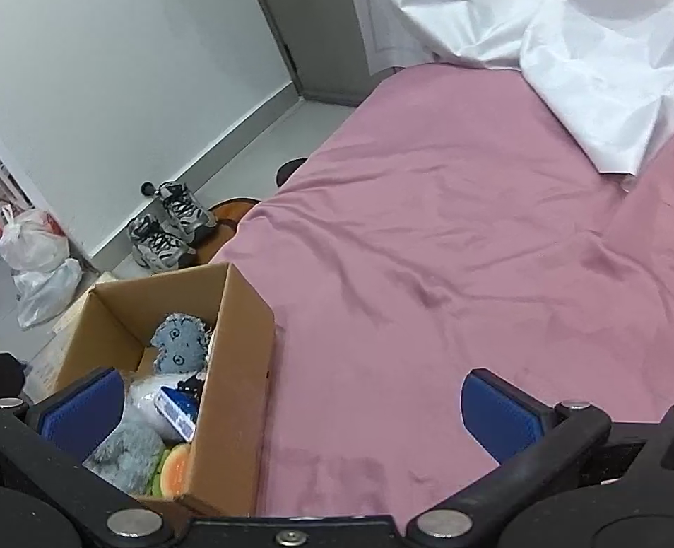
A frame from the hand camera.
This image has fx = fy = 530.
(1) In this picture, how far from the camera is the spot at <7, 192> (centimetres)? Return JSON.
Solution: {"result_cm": 141.8}
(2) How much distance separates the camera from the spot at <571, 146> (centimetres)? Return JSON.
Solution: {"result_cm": 49.5}
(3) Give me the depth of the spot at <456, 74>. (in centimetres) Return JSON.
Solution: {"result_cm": 64.7}
